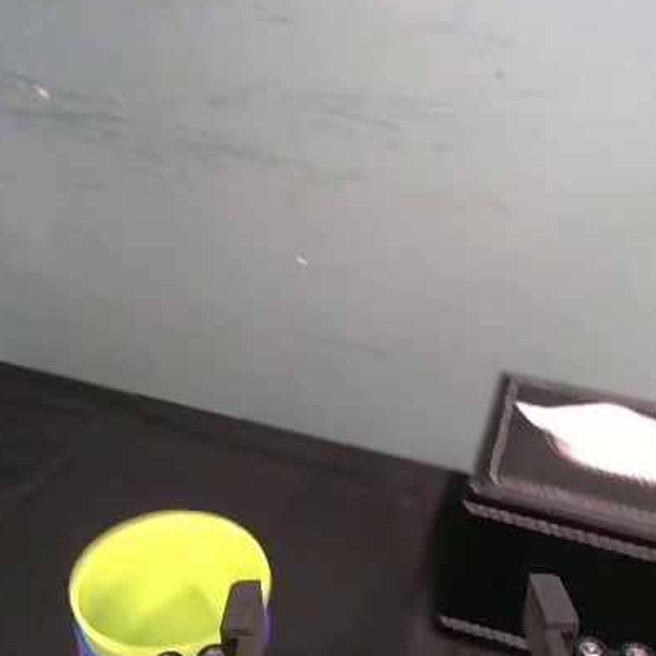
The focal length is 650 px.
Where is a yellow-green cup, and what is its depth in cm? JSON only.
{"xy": [151, 584], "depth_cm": 24.5}
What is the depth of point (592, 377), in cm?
67.1
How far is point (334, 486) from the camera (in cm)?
43.5
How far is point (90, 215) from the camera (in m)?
0.767
